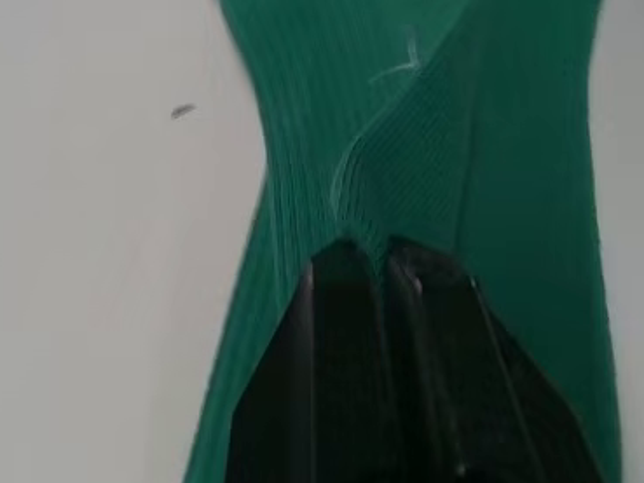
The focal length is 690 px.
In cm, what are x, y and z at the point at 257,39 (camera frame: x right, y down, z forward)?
(-1.7, -5.4, 18.1)

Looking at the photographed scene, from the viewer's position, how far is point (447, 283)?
7.8 centimetres

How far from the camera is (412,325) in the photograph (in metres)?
0.074

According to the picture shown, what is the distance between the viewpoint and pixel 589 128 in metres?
0.155

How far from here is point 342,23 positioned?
17.4 centimetres

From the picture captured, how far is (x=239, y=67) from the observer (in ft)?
0.701

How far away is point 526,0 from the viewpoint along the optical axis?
0.165 metres

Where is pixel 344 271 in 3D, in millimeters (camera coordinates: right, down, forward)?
(3, 3, 80)

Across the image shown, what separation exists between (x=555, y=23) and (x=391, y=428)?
130mm

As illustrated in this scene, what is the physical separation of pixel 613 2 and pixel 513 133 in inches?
2.85

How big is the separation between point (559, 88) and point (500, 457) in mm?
111

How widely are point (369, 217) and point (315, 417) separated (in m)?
0.052

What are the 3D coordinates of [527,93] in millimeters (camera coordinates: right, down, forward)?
(45, -33, 150)

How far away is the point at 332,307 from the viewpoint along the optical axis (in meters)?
0.073

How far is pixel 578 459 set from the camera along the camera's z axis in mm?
63

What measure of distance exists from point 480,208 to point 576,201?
2.0cm

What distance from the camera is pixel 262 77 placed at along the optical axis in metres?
0.175
